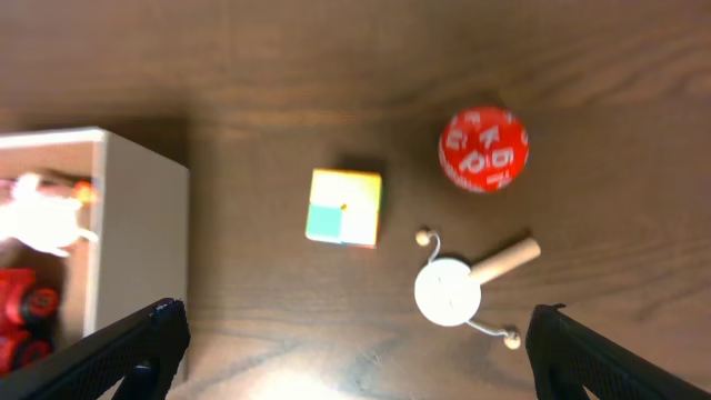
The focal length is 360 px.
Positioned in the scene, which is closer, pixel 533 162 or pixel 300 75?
pixel 533 162

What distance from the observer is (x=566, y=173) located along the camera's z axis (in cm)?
29.4

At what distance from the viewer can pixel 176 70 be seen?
34.4 centimetres

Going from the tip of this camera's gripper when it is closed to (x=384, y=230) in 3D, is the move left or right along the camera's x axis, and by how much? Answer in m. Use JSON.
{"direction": "right", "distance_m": 0.027}

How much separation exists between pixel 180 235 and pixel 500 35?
1.079 feet

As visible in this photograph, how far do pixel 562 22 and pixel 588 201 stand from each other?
161 mm

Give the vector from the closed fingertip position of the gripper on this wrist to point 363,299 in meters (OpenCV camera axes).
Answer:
(0.010, 0.047, 0.197)

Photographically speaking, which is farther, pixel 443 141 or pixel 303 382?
pixel 303 382

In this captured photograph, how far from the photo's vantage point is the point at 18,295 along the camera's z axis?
27.9 centimetres

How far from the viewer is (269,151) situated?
321mm

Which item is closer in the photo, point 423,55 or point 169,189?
point 169,189

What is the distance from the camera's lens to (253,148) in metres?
0.323

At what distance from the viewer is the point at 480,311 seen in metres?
0.282

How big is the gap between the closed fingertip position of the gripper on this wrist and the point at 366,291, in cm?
20.2

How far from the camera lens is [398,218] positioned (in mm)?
300

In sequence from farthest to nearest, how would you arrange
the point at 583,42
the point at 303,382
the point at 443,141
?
1. the point at 583,42
2. the point at 303,382
3. the point at 443,141

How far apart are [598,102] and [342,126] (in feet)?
0.714

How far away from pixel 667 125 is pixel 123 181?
1.365ft

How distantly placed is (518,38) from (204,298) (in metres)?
0.355

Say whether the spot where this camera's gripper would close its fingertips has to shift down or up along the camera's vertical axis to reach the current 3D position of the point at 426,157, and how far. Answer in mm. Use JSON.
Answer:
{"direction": "up", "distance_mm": 70}

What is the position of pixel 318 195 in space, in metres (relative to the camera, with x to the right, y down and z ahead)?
(-0.024, -0.002, 0.258)

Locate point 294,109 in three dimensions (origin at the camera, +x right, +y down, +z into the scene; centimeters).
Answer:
(-5.2, -8.0, 32.6)

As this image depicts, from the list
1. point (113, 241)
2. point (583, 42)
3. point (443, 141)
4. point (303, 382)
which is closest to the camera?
point (113, 241)

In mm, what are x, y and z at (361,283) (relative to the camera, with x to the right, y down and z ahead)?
(8, 70, 294)

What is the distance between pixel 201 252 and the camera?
12.24 inches

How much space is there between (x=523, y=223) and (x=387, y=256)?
113 millimetres

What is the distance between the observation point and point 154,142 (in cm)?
33.3
